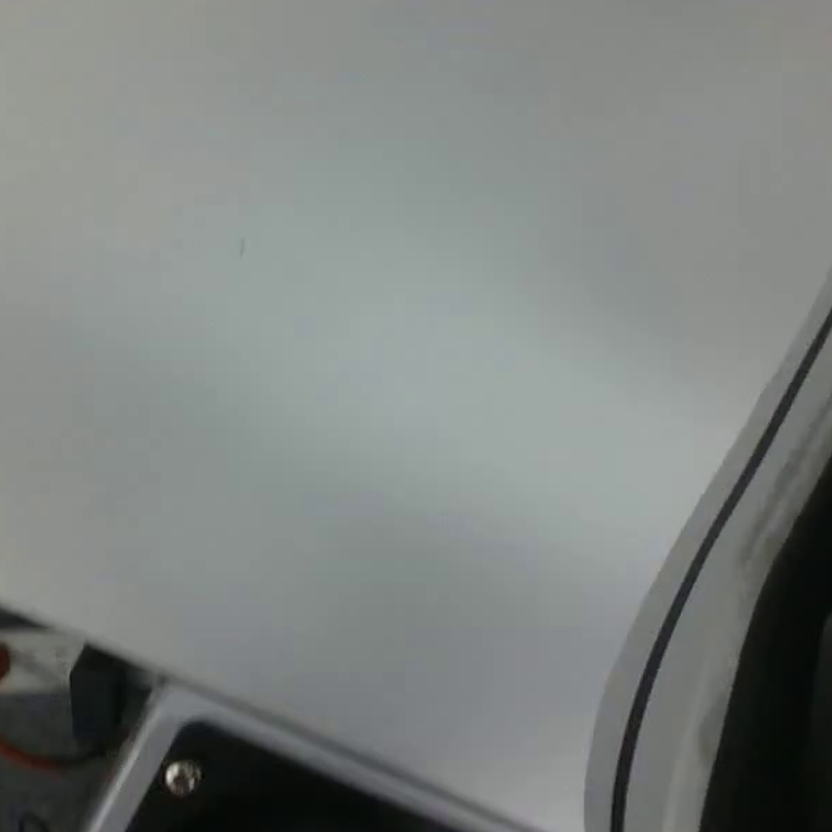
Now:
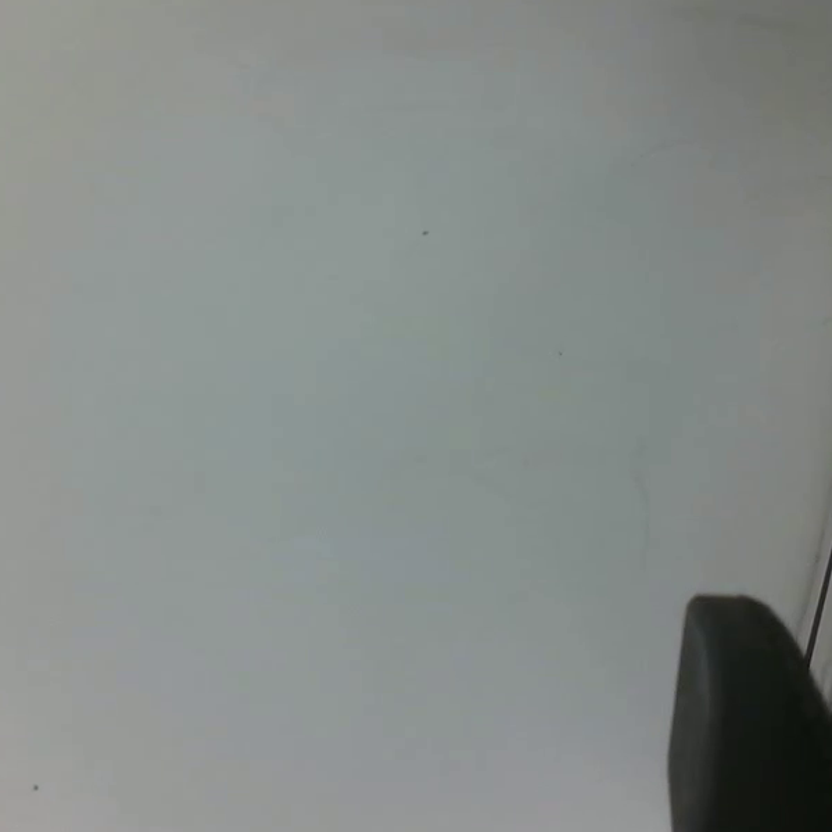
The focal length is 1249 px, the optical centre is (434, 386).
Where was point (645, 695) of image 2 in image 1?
[793, 341]
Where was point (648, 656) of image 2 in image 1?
[803, 305]
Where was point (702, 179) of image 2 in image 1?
out of view
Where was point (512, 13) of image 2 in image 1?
out of view
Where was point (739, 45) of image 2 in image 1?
out of view
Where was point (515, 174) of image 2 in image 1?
out of view
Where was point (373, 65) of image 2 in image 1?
out of view
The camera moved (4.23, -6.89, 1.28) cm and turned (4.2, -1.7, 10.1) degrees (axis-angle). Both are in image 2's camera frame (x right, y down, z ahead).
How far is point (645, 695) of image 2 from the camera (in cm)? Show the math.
In image 1: (793, 341)
Lens distortion: small
Without the rotation = (793, 341) rotated by (-4.2, 1.7, -10.1) degrees = (827, 366)
Disparity in y = 366 - 695 = -329 px
Pixels from centre = 366 - 386 = -20 px
Depth = (focal length * move down - pixels from centre * move ahead) / disparity = (1249 * (-6.89) - (-20) * 1.28) / (-329) = (-8605.61 - (-25.6)) / (-329) = -8580.01 / (-329) = 26.1 cm
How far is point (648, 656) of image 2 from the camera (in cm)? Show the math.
In image 1: (803, 305)
Lens distortion: small
Without the rotation = (803, 305) rotated by (-4.2, 1.7, -10.1) degrees = (830, 329)
Disparity in y = 329 - 656 = -327 px
Pixels from centre = 329 - 386 = -57 px
Depth = (focal length * move down - pixels from centre * move ahead) / disparity = (1249 * (-6.89) - (-57) * 1.28) / (-327) = (-8605.61 - (-72.96)) / (-327) = -8532.65 / (-327) = 26.1 cm
